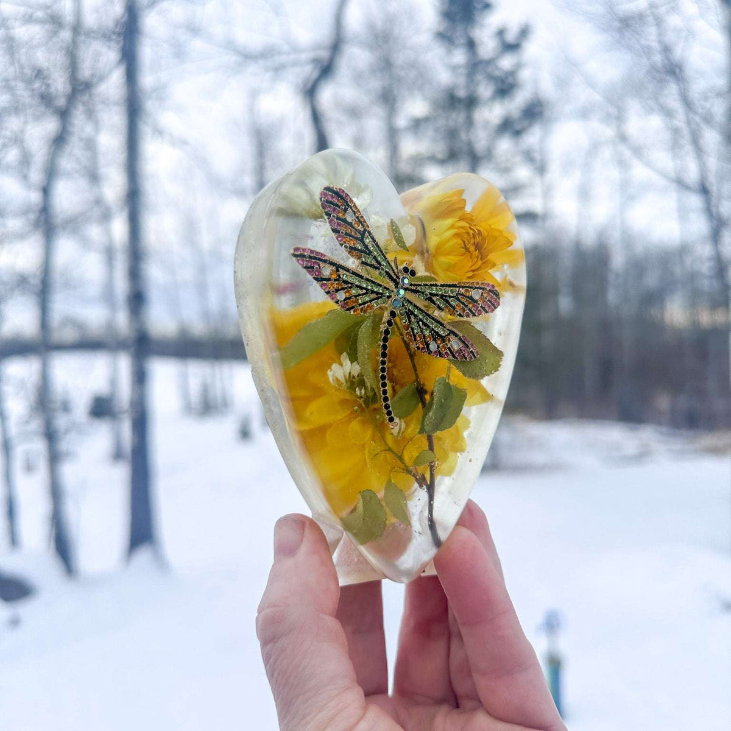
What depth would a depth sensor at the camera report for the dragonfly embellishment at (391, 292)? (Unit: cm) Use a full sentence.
Seen from the camera, the dragonfly embellishment at (391, 292) lies at a depth of 24.4 centimeters.
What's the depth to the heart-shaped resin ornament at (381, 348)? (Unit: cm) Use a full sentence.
From where the picture was taken, the heart-shaped resin ornament at (381, 348) is about 24.2 centimeters away.
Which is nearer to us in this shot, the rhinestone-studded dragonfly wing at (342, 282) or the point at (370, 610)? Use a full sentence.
Of the rhinestone-studded dragonfly wing at (342, 282) and the point at (370, 610), the lower depth value goes to the rhinestone-studded dragonfly wing at (342, 282).
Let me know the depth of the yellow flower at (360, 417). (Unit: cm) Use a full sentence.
Along the camera's viewing axis, the yellow flower at (360, 417) is 24.2 centimeters out.
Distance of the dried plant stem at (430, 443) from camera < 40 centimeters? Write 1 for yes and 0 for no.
1
